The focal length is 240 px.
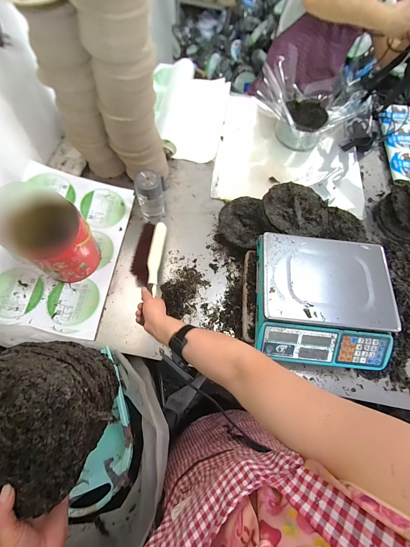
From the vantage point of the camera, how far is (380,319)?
1.843 ft

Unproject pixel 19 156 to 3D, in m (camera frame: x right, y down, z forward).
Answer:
(-0.528, -0.334, 0.694)

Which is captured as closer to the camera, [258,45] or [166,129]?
[166,129]

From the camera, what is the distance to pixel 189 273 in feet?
2.478

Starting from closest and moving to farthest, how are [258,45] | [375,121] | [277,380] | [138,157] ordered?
[277,380] < [138,157] < [375,121] < [258,45]

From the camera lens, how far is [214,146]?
37.62 inches

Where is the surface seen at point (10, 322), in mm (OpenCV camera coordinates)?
(-515, 129, 646)

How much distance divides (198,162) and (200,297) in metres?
0.541

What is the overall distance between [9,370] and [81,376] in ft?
0.283

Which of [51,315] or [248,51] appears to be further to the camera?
[248,51]

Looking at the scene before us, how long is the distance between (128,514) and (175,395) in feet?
0.952

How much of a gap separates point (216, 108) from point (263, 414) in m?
1.121

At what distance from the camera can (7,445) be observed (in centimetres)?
30.6

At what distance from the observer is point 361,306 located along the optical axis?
22.50 inches

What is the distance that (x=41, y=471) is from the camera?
310mm

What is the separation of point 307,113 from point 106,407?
1217 millimetres

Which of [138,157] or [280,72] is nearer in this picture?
[138,157]

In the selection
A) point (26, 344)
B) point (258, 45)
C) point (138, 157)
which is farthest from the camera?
point (258, 45)

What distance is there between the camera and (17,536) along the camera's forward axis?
0.980 ft

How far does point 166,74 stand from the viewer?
105.2 cm

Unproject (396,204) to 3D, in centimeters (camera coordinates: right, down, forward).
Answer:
(66.0, -23.6, 83.8)

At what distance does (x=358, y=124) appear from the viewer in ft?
3.357

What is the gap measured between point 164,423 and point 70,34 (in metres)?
0.867
